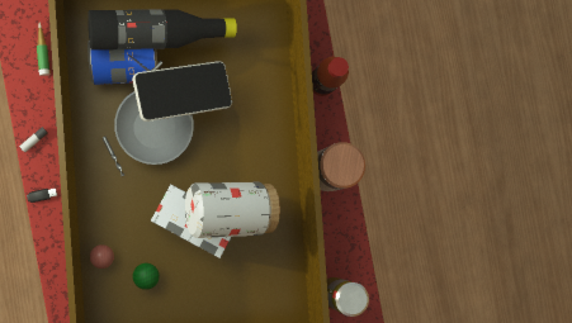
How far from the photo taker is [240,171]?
126.4 cm

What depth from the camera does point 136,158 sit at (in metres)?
1.202

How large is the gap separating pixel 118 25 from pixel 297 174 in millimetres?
392

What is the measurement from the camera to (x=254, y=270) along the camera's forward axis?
1253mm

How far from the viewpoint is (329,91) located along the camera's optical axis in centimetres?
126.6

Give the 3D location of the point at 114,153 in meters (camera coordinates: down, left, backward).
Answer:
(-0.013, 0.290, -1.231)

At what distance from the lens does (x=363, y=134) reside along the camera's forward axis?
2159 millimetres

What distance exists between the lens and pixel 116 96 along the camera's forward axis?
1.240 meters

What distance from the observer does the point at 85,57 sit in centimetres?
123.7

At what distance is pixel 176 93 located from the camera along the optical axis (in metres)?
1.141

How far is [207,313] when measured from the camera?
4.045ft

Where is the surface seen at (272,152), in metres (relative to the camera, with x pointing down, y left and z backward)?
(-0.015, 0.025, -1.277)

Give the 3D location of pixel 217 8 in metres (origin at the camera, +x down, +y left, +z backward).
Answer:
(-0.264, 0.119, -1.283)
